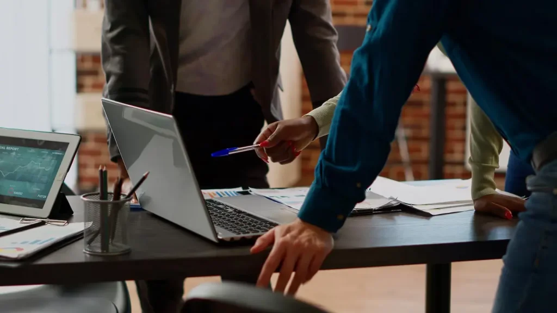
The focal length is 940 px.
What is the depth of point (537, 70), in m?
1.45
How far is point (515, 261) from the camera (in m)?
1.45
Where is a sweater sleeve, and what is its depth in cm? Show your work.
Position in the image: (482, 150)
Opposite edges: (439, 42), (489, 194)
Size in the image = √((489 - 439)² + (194 - 42)²) = 160 px
Actual size ≈ 33.3 cm
Depth = focal length · actual size / size in the image = 940 · 33.3 / 160 = 195.6 cm
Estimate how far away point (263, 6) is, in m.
2.40
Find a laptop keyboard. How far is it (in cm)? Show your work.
Position in the image: (236, 219)
Opposite edges: (207, 207), (277, 225)
Size in the image = √((277 - 207)² + (225 - 207)²) = 72 px
Actual size ≈ 13.7 cm
Depth = focal length · actual size / size in the image = 940 · 13.7 / 72 = 178.9 cm
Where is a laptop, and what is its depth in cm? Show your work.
Position in the image: (180, 180)
Opposite edges: (101, 102), (257, 236)
Size in the image = √((257 - 101)² + (236 - 102)²) = 206 px
Actual size ≈ 38.0 cm
Depth = focal length · actual size / size in the image = 940 · 38.0 / 206 = 173.4 cm
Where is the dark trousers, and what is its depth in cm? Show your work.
Position in the image: (209, 170)
Opposite edges: (165, 312), (239, 90)
Size in the image = √((239 - 165)² + (312 - 90)²) = 234 px
Actual size ≈ 62.1 cm
Depth = focal length · actual size / size in the image = 940 · 62.1 / 234 = 249.5 cm
